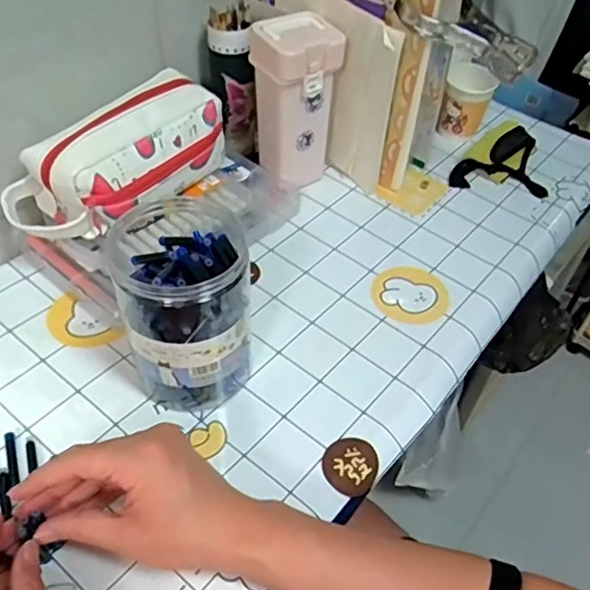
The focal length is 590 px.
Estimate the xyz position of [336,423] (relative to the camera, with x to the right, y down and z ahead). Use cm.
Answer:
(3.7, 11.2, 49.9)

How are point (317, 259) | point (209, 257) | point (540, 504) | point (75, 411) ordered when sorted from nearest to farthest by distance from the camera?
point (209, 257) < point (75, 411) < point (317, 259) < point (540, 504)

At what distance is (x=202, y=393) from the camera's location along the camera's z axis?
49.9cm

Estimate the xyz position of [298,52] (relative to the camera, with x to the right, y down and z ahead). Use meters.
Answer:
(0.004, -0.232, 0.582)

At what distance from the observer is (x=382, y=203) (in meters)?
0.71

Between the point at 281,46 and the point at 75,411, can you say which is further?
the point at 281,46

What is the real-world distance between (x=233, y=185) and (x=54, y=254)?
0.634 ft

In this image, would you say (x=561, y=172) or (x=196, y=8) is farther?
(x=561, y=172)

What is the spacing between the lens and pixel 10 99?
0.54 meters

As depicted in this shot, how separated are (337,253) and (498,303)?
18.1 centimetres

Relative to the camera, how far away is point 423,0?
1.854 ft

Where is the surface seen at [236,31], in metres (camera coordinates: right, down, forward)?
(-0.059, -0.271, 0.631)

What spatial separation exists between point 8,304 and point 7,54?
21.9 cm

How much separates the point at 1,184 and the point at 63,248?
0.08 meters

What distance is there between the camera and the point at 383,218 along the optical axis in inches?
27.26

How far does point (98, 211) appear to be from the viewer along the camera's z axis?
20.95 inches

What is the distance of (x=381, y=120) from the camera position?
0.66 metres

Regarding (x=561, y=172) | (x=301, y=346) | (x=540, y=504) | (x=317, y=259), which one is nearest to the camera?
(x=301, y=346)

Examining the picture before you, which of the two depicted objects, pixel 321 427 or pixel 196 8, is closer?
pixel 321 427

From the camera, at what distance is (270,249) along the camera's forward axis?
25.41 inches

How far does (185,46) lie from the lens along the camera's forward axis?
66.0 centimetres

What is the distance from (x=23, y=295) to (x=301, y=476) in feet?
1.06

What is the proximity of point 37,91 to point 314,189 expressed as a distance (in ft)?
1.02
